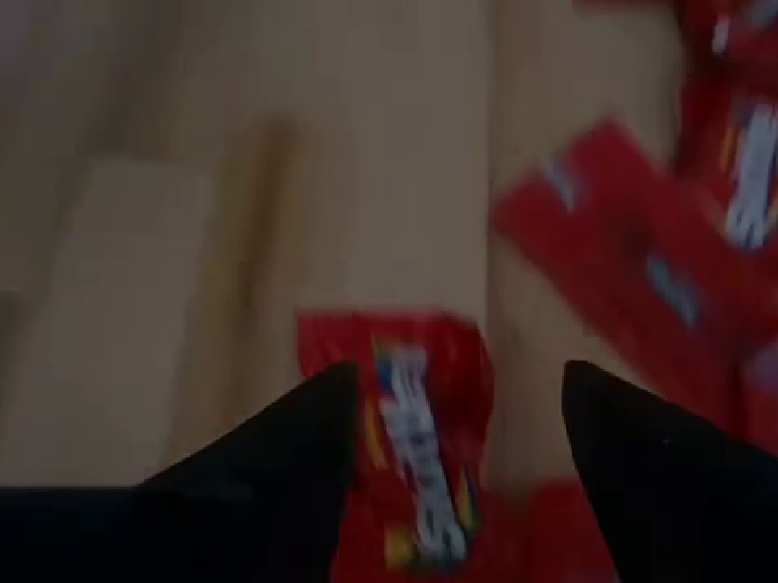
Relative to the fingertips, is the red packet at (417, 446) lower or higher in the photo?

In the photo, the red packet at (417, 446) appears lower than the fingertips.

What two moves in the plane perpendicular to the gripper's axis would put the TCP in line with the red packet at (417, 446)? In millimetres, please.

Aligning the claw with the red packet at (417, 446) in the gripper frame takes 11 millimetres to the left and 29 millimetres down.

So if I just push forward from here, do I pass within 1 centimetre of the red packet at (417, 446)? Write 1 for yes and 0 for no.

0

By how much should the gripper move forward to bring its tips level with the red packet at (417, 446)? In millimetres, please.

Ignoring sideways offset, the red packet at (417, 446) is ahead of the fingertips along the approach axis by 20 millimetres.

